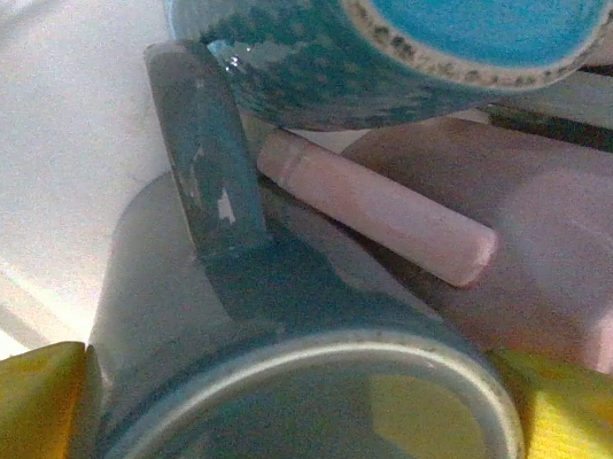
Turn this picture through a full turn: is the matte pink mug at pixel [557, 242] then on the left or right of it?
right

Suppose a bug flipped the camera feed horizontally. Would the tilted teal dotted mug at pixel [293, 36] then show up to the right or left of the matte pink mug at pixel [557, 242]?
right

